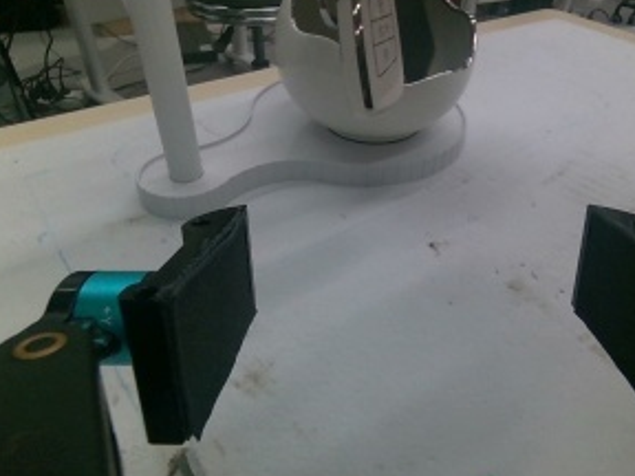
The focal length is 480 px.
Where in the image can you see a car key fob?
(380, 34)

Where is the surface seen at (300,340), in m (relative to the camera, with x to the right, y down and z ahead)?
(-0.007, 0.048, 0.226)

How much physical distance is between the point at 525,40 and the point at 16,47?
7.670 ft

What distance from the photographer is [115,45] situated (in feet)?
7.40

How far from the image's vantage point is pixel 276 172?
321 mm

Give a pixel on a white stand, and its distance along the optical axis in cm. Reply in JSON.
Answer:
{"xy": [303, 166], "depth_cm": 32.1}

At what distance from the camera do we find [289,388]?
0.21 m

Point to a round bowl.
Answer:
[340,87]

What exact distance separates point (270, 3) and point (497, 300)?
1030 millimetres

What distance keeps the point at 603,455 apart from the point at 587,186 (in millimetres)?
203

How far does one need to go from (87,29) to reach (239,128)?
1542 mm

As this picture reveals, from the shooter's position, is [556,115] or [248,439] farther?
[556,115]

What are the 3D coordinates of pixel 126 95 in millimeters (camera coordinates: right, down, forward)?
(-703, -531, 1864)

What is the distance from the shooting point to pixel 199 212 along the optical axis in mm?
296

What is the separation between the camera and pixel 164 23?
24.6 cm

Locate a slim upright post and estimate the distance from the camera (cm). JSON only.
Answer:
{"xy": [159, 67], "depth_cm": 25.7}

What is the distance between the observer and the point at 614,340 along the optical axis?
8.9 cm

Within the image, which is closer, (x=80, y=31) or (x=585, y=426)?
(x=585, y=426)

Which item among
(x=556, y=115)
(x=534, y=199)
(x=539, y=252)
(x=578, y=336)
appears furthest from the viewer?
(x=556, y=115)

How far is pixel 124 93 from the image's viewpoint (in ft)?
6.15

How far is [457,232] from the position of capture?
28.2cm
